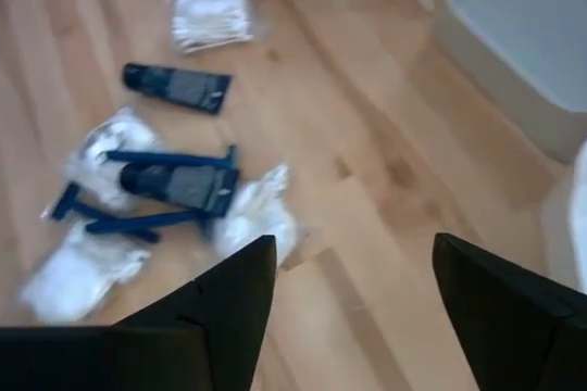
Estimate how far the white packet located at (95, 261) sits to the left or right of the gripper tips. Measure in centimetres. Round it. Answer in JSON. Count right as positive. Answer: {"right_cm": -21}
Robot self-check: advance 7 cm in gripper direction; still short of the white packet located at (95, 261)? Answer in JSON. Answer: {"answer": true}
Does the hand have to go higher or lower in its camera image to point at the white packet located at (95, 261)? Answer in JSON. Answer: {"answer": "down"}
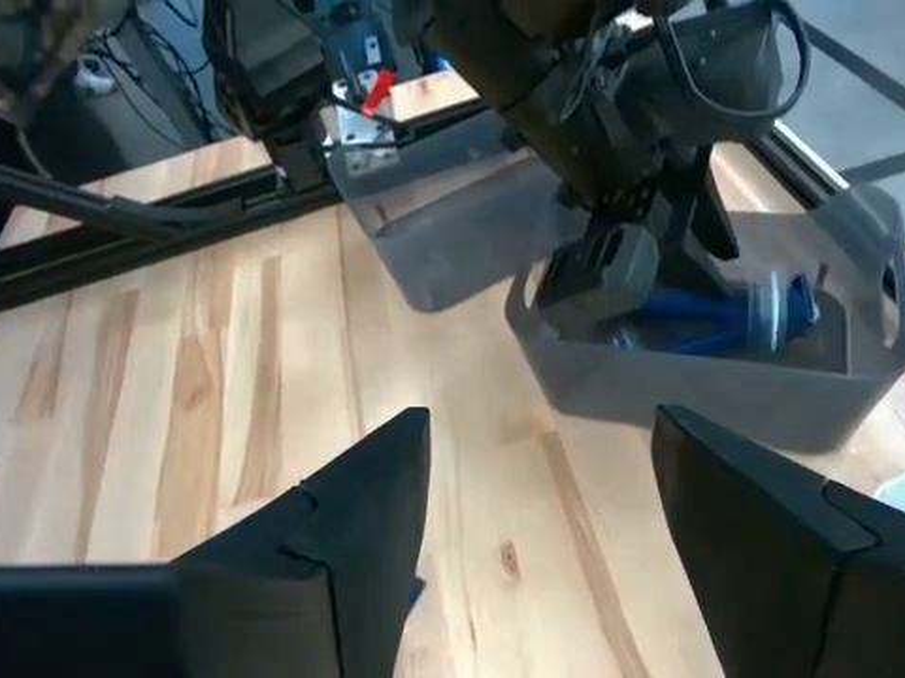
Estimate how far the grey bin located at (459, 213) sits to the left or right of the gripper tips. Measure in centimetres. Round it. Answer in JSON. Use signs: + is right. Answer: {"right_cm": -4}
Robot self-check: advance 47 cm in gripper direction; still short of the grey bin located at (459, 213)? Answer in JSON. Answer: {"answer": false}
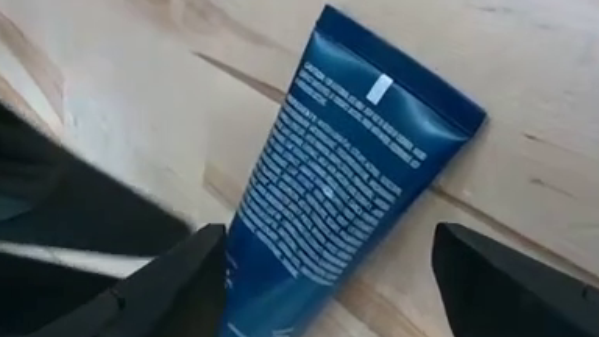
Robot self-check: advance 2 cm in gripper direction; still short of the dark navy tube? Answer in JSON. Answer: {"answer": false}
